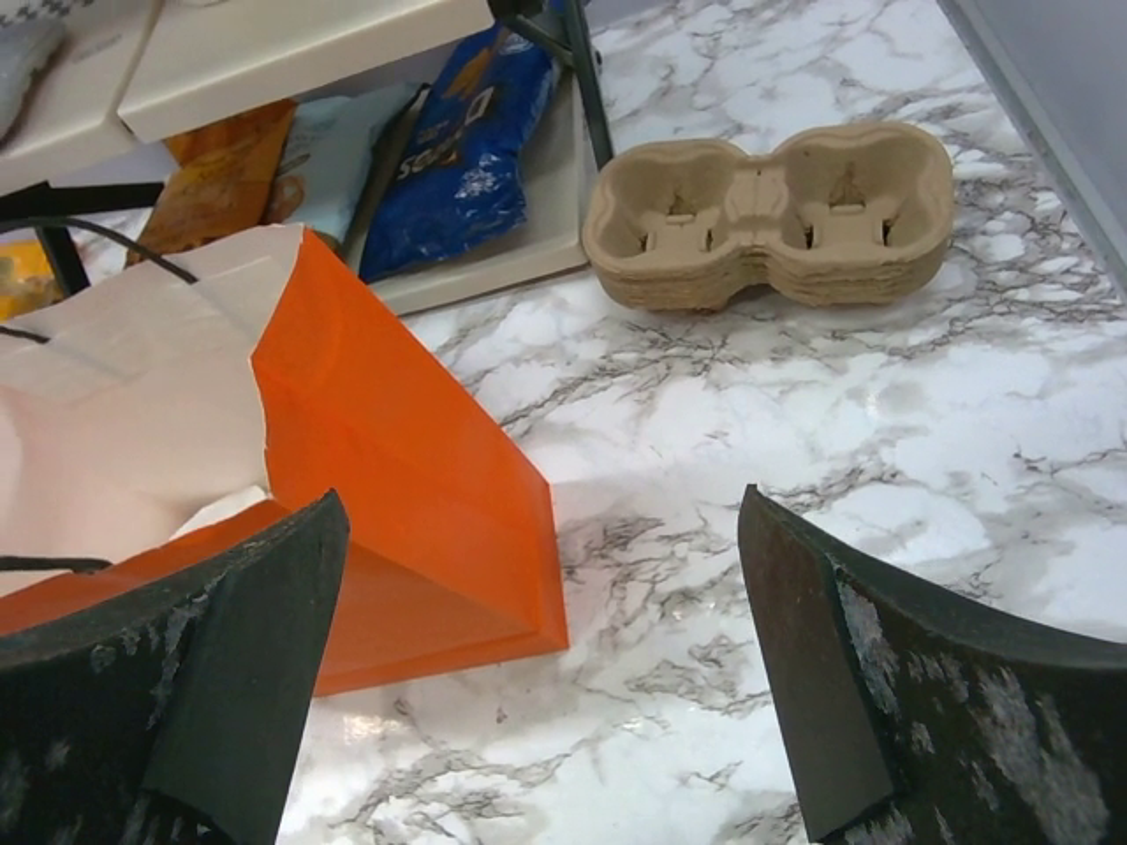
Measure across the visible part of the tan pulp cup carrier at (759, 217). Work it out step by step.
Real span: about 21.5 cm
Endpoints: (584, 223), (952, 211)
Span in the image = sqrt((952 - 584)^2 + (223 - 211)^2) = 368 px
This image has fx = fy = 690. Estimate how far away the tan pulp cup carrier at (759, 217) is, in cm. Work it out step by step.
Depth = focal length * real span / span in the image = 690 * 21.5 / 368 = 40.3 cm
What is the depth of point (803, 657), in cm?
11.0
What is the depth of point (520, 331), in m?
0.537
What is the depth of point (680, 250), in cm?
47.1
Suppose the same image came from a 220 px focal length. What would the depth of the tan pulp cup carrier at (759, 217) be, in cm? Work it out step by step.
Depth = focal length * real span / span in the image = 220 * 21.5 / 368 = 12.9 cm
